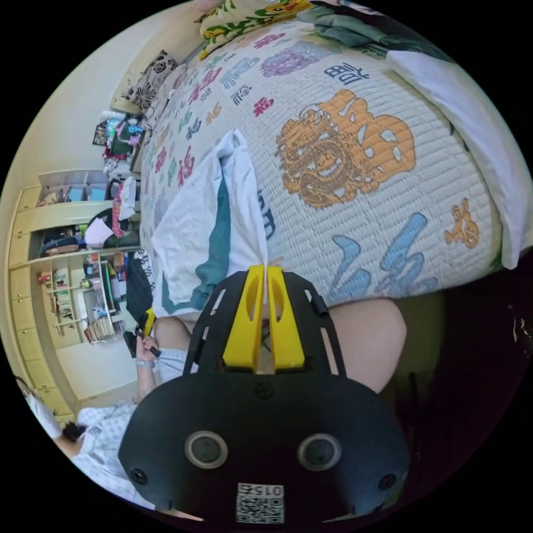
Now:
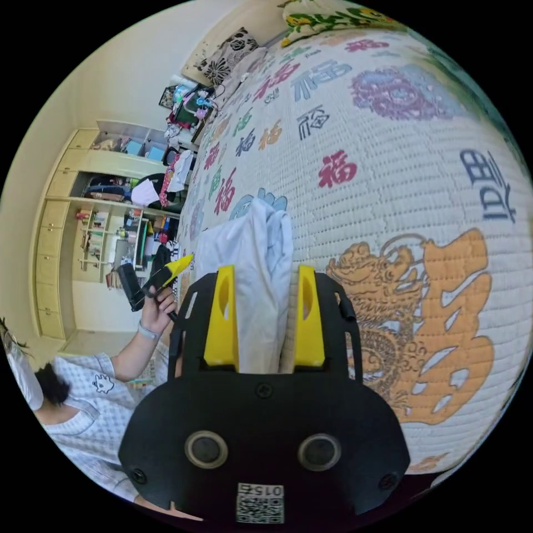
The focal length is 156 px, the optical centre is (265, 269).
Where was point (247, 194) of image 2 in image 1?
[206, 150]
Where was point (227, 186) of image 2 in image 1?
[186, 161]
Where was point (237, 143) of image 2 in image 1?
[185, 133]
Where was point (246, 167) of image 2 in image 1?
[200, 139]
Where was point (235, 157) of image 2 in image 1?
[186, 141]
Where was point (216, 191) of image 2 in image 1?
[175, 175]
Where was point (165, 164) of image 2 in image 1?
[110, 199]
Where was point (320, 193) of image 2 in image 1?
[258, 118]
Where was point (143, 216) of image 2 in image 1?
[101, 259]
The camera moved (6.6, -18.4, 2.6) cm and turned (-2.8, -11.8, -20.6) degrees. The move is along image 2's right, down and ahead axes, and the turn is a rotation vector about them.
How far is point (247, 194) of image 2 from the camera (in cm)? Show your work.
Same point in image 1: (206, 150)
Lens distortion: too large to triangulate
Estimated depth ≈ 27.5 cm
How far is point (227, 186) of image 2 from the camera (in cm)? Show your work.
Same point in image 1: (186, 161)
Lens distortion: too large to triangulate
Estimated depth ≈ 35.0 cm
